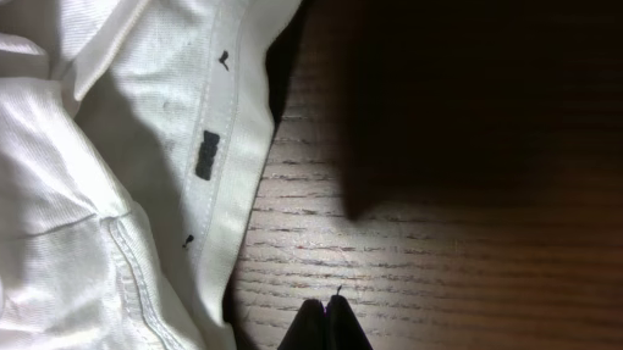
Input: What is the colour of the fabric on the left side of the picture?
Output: White or off-white.
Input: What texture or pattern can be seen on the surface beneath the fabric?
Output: The surface displays a wood-grain pattern of fine, dark, roughly horizontal lines.
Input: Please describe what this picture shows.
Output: A white piece of stitched fabric with small dark marks lies on a brown wood-grain surface, with the dark tips of a gripper visible at the bottom edge and a shadow cast at the upper right.
Input: what's the real distance the point at 557,150 to the point at 246,218
Report lengths in millimetres. No need to be exact. Tell me briefly.
Output: Around 85 millimetres, point to point.
Input: depth from camera for the point at 302,45
Report lengths in millimetres. No need to be exact. Tell me briefly.
Output: Somewhere near 98 millimetres.
Input: Now find how far the point at 302,45 is from the small dark label at 208,155. Report lengths in millimetres. No need to be exact. Tell me briefly.
Output: About 38 millimetres apart.
Input: Which sits further from the lens, the small dark label at 208,155 or the point at 365,343? Answer in a sentence.
Output: The small dark label at 208,155 is more distant.
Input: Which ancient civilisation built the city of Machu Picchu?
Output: Machu Picchu was built by the Inca civilisation.
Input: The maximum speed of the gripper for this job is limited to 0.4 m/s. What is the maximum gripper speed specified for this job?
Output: The maximum gripper speed specified is 0.4 m/s.
